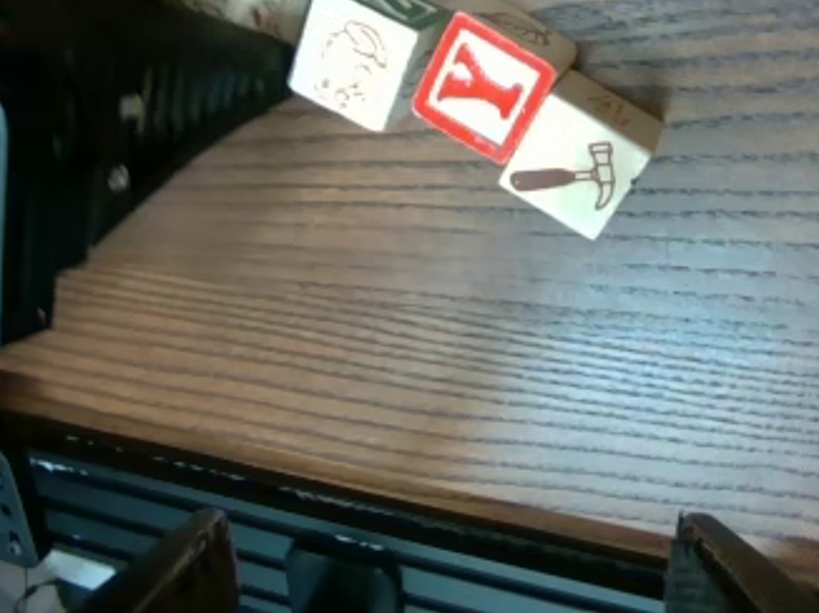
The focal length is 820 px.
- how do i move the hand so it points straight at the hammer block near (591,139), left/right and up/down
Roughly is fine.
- right 0.04 meters and up 0.01 meters
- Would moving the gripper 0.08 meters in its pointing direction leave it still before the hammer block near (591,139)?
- yep
